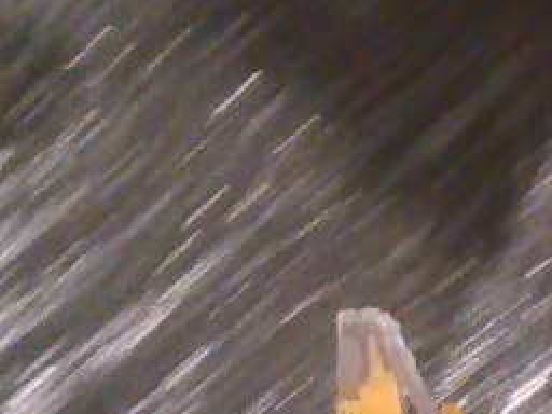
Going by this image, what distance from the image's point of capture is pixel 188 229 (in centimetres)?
28.8

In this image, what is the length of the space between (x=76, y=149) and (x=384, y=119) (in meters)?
0.074

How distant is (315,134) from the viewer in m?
0.297

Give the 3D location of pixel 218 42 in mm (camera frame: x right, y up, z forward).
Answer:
(-12, 35, 278)

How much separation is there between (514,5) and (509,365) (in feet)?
0.310

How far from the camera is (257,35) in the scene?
0.925 ft

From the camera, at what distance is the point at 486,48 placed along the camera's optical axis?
1.027 ft

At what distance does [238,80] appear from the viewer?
28.3cm

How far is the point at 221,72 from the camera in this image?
0.281 m

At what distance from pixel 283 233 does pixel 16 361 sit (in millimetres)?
64

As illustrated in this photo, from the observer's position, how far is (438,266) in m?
0.322

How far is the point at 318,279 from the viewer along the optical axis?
307mm

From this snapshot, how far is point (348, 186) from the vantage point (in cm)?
30.5

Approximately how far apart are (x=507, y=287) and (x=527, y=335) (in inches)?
0.61

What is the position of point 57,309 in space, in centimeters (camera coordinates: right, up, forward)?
(-4.5, -2.1, 27.8)

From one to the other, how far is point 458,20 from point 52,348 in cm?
11.8

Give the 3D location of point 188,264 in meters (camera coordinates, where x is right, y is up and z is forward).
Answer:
(-0.019, -0.012, 0.290)

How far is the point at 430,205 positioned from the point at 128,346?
0.265ft

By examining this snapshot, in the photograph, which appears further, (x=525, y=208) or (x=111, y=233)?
(x=525, y=208)
